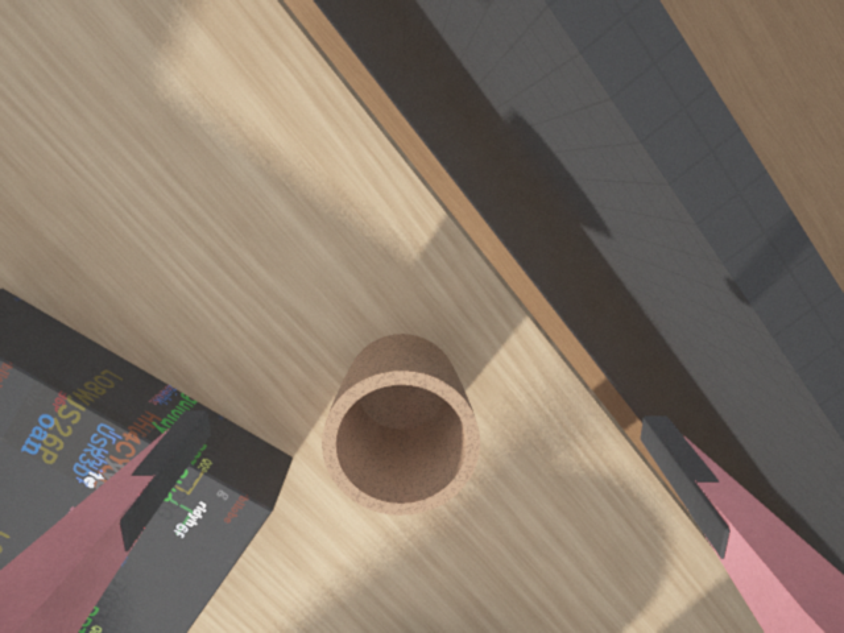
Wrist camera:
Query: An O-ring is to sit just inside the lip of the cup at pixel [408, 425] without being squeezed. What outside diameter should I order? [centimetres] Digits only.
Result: 4.6
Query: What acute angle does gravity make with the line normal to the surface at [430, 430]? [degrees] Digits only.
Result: 85
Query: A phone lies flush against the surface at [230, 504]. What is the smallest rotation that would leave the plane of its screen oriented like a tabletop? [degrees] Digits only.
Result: 0
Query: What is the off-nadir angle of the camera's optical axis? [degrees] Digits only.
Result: 15
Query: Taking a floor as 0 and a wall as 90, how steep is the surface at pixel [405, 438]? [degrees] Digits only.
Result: 85
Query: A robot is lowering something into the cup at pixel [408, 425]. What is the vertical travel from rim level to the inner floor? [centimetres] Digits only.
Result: 5.5
